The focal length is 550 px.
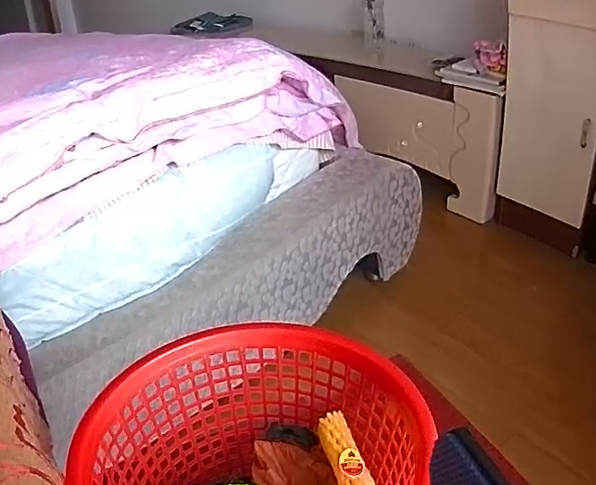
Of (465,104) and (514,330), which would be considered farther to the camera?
(465,104)

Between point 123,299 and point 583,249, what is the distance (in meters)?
1.212

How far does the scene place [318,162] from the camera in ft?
3.915

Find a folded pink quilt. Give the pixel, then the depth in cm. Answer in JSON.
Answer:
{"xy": [90, 119], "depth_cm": 81.6}

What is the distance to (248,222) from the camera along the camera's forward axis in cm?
103.9

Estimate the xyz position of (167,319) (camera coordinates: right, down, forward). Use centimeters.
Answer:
(-21.0, 12.4, 87.0)

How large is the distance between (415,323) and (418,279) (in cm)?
16.5

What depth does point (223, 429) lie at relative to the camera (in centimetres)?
38.3

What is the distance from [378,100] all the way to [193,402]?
1.464 meters

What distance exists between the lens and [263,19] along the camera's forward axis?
248.3 centimetres

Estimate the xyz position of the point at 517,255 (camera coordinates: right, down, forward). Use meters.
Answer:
(0.601, 0.027, 1.420)

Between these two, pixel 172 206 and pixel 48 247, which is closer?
pixel 48 247

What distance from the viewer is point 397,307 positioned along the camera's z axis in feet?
4.109

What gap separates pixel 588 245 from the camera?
1.380m

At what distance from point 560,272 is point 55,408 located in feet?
4.038

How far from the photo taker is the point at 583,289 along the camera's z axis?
1.279m

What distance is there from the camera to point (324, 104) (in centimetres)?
115.4

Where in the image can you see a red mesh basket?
(180, 406)
